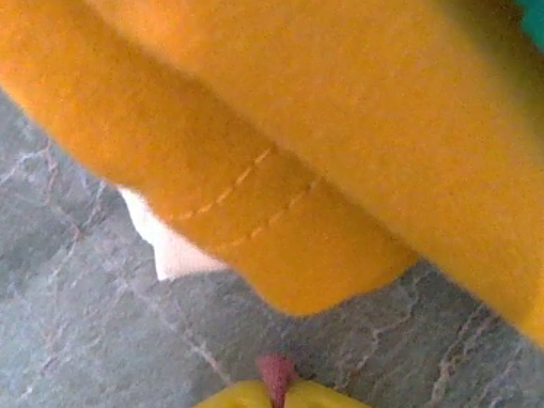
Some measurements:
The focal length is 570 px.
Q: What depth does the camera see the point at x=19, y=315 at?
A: Close to 10.2 cm.
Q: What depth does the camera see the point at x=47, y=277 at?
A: Close to 10.1 cm.
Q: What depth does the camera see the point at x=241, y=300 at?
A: Close to 9.6 cm.
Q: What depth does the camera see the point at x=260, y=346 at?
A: Close to 9.6 cm.
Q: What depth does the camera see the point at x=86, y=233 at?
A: Close to 9.9 cm.
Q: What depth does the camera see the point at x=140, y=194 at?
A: Close to 6.1 cm.
